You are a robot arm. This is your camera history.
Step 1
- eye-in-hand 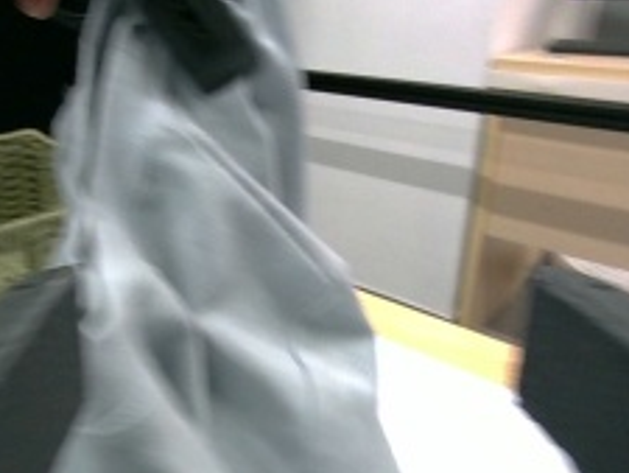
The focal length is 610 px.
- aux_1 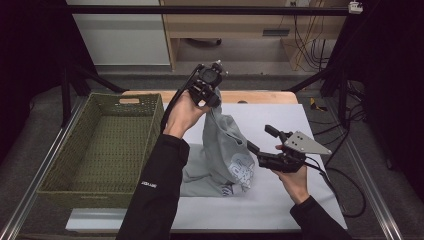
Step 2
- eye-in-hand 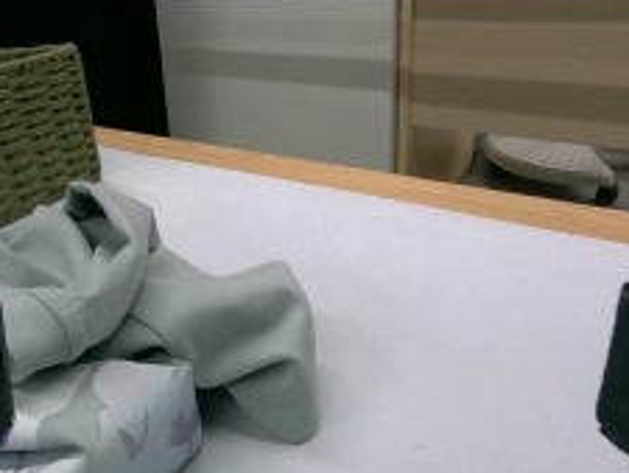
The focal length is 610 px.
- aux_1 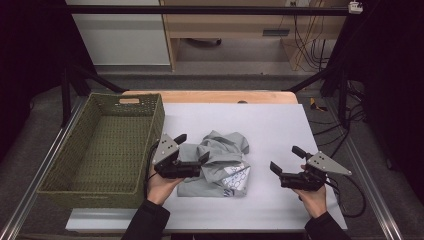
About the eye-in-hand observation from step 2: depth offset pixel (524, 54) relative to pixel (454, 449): 1091 mm
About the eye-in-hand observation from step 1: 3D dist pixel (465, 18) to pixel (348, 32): 289 mm
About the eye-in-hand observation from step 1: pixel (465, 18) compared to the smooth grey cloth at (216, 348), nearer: The smooth grey cloth at (216, 348)
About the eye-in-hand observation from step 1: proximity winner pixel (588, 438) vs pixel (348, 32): Pixel (588, 438)
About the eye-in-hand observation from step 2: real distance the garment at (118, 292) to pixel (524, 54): 1291 mm
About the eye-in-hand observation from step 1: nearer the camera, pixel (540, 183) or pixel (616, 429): Pixel (616, 429)
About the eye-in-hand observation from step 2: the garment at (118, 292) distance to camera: 220 mm
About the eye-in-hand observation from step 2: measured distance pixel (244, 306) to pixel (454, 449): 102 mm
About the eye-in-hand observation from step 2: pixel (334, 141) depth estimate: 1618 mm
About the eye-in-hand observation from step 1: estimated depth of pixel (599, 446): 82 mm
